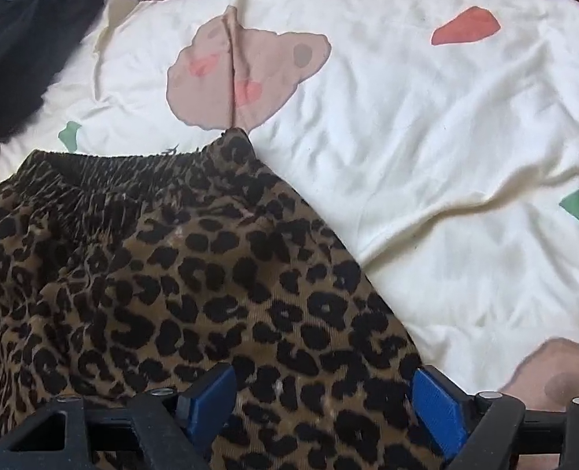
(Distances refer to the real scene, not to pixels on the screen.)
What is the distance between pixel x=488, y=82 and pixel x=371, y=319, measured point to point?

226 mm

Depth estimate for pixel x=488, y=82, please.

313 mm

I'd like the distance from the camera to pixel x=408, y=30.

374 mm

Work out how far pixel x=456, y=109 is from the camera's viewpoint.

309 mm

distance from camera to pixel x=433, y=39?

358 mm

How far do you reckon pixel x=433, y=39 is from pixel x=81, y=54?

479 mm

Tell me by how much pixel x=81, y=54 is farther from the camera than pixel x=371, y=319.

309 mm

